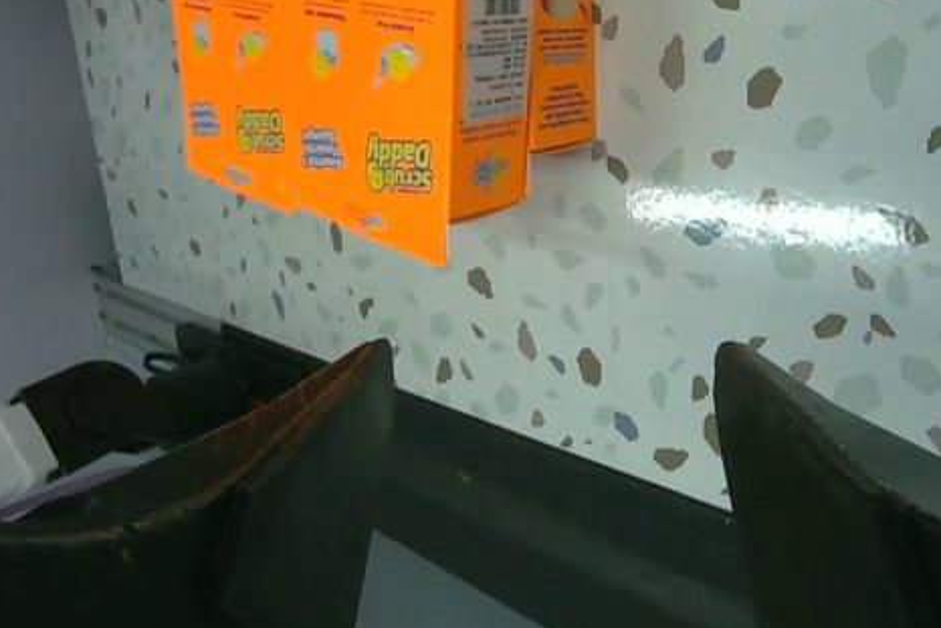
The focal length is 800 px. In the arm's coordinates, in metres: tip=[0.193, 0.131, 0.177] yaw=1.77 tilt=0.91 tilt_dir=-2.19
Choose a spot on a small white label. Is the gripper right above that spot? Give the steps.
Small white label: at (499, 3)
Spot straight below the gripper: (882, 218)
Gap right in the picture ≈ -0.113 m
Gap up in the picture ≈ 0.071 m
Picture right, in the arm's axes = (cos(yaw), sin(yaw)) = (cos(1.77), sin(1.77)) = (-0.198, 0.980)
Picture up, in the arm's axes = (-sin(yaw), cos(yaw)) = (-0.980, -0.198)
Move = gap right · picture right + gap up · picture up = -0.113 · (-0.198, 0.980) + 0.071 · (-0.980, -0.198) = (-0.047, -0.125) m
New position = tip + move = (0.193, 0.131) + (-0.047, -0.125) = (0.146, 0.006) m
Distance to move = √((-0.047)² + (-0.125)²) = 0.134 m
Lined up (within 0.02 m)? 0.134 ≥ 0.02, so no
